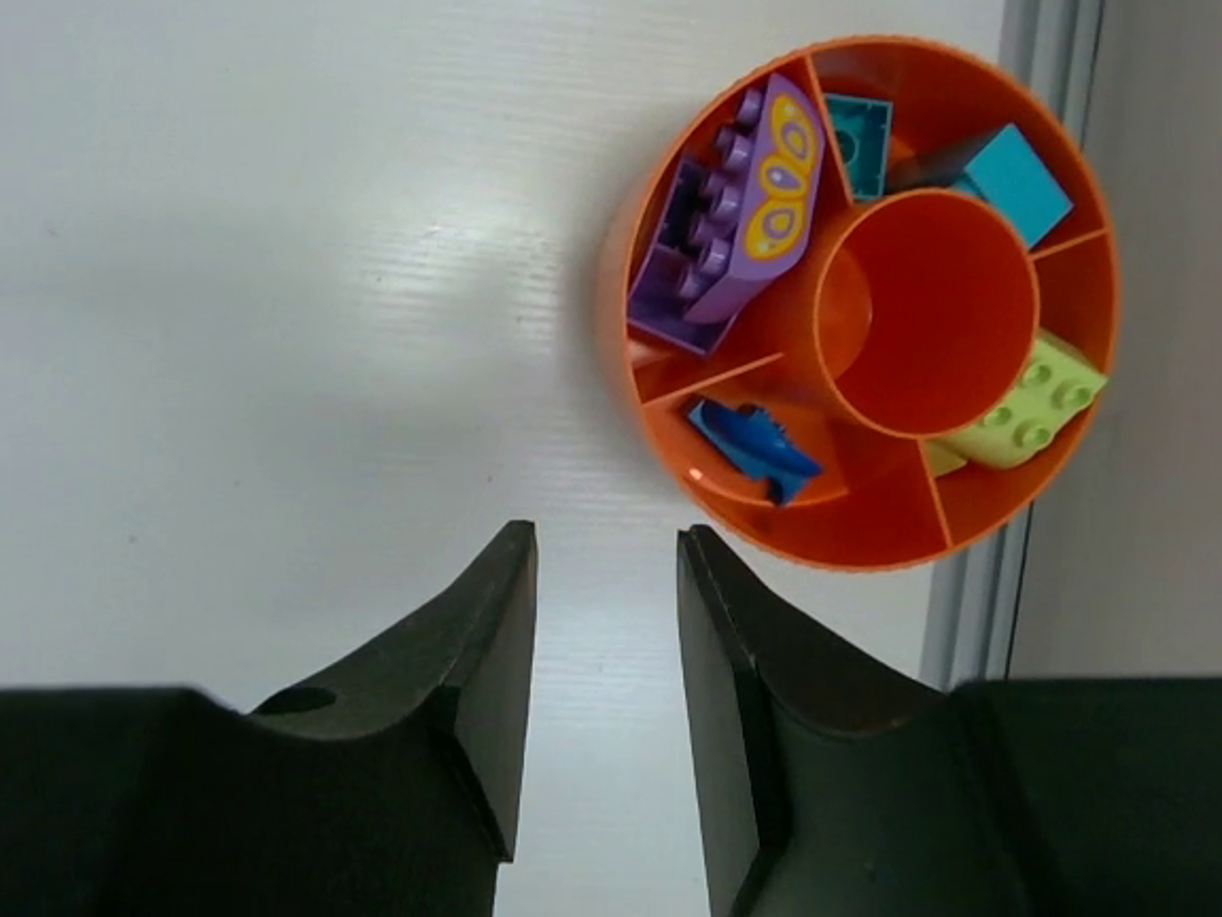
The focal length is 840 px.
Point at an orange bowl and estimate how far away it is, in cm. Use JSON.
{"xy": [896, 334], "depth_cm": 28.1}
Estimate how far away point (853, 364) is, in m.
0.30
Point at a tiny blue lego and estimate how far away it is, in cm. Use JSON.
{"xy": [858, 119], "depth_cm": 27.8}
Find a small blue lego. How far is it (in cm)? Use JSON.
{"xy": [756, 444], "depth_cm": 28.0}
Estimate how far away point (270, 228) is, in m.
0.29
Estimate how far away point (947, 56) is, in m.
0.23
